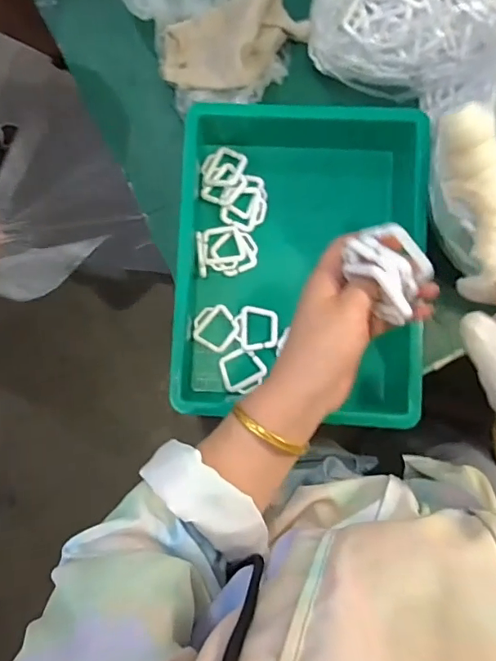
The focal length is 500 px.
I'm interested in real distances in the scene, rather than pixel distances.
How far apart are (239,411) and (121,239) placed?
3.659 feet

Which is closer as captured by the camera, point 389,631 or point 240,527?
point 389,631

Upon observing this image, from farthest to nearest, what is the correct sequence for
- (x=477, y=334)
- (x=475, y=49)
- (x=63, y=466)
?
1. (x=63, y=466)
2. (x=475, y=49)
3. (x=477, y=334)

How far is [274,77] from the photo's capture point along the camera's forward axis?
0.62 m

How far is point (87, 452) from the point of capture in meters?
1.46

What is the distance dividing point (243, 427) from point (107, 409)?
1.20 meters

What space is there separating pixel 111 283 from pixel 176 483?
1161 millimetres

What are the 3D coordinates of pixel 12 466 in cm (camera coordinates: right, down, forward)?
(-69.4, 40.0, 141.8)

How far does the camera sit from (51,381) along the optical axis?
1447 mm

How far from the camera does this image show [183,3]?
602mm

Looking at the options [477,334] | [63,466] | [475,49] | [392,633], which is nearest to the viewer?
[392,633]

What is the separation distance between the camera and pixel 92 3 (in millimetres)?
639

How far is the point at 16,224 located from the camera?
2.547ft

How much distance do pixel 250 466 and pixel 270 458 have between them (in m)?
0.01

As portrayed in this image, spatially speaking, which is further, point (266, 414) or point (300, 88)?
point (300, 88)

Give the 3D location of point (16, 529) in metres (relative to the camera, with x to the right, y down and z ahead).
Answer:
(-0.673, 0.574, 1.404)

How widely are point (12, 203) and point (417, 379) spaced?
0.68 m

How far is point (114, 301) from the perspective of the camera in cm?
143.2

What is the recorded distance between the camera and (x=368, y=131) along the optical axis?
0.59 m

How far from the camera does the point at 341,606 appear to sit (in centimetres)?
20.9

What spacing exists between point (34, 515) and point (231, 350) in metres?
1.13

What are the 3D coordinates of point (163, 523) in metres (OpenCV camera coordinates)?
(-0.057, 0.128, 0.331)
